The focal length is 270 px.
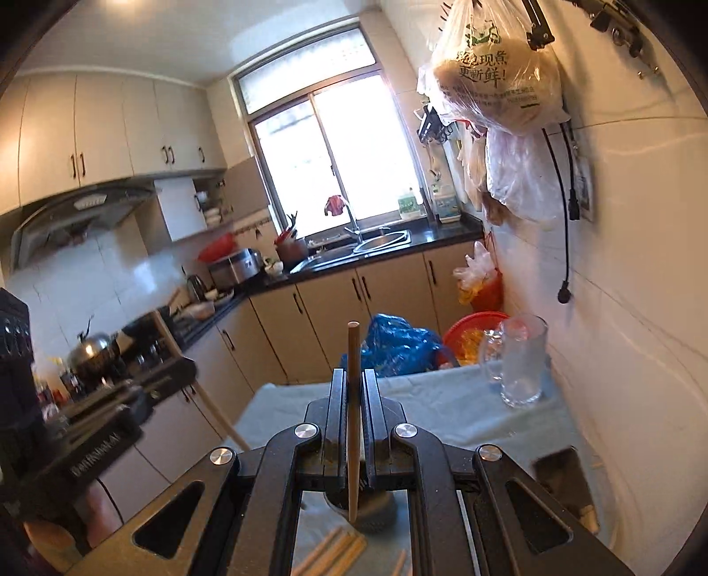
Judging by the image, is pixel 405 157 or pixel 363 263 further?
pixel 405 157

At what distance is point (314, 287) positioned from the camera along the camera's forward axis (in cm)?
154.3

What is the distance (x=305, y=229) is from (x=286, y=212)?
8.34 inches

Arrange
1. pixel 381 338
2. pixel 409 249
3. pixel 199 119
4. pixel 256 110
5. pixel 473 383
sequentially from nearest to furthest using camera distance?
pixel 473 383 → pixel 381 338 → pixel 409 249 → pixel 199 119 → pixel 256 110

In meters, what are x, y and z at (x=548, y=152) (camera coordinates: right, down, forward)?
(0.404, -0.310, 0.372)

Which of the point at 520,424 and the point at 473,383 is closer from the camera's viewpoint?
the point at 520,424

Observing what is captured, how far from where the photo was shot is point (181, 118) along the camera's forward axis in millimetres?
1301

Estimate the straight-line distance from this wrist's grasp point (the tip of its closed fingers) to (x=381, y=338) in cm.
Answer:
84.7

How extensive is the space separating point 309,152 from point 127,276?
1.560 meters

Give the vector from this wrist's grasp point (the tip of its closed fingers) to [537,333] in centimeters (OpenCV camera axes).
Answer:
(30.1, 0.7, 23.1)

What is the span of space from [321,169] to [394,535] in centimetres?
208.9

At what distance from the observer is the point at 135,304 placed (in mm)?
1299

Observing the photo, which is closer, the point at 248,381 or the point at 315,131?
the point at 248,381

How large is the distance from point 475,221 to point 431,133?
571 mm

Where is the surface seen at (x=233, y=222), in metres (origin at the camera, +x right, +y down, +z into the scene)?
(-0.953, -0.688, 2.031)

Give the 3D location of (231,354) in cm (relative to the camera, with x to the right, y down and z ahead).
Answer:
(-65.9, 27.2, 140.9)

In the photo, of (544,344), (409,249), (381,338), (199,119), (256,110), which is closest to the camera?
(544,344)

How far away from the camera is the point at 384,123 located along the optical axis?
63.62 inches

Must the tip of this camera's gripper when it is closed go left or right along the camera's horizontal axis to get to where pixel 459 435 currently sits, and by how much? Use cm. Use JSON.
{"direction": "right", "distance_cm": 18.4}

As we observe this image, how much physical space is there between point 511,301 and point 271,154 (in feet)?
6.456

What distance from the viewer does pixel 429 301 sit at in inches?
56.69

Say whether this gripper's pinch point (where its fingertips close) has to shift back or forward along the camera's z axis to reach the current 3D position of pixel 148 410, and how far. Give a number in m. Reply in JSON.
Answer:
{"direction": "back", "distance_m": 0.026}

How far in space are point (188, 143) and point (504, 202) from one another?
195.3cm

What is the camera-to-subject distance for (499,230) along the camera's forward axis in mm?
958

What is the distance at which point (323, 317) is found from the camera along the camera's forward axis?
1.614 m

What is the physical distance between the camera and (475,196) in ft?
2.763

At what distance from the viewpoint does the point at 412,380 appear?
0.564 meters
